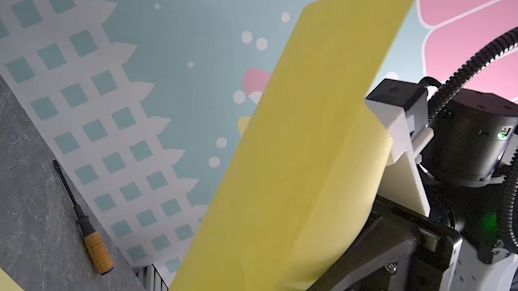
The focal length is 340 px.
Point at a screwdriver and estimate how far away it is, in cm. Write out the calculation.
Position in the image: (96, 249)
Opposite edges: (54, 161), (107, 272)
Size in pixels = √((107 − 54)² + (272 − 161)²) = 123 px
Actual size ≈ 16.1 cm
Depth = focal length × actual size / size in pixels = 340 × 16.1 / 123 = 44.5 cm
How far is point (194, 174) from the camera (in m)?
0.624
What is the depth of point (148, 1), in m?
0.503
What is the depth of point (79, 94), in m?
0.532
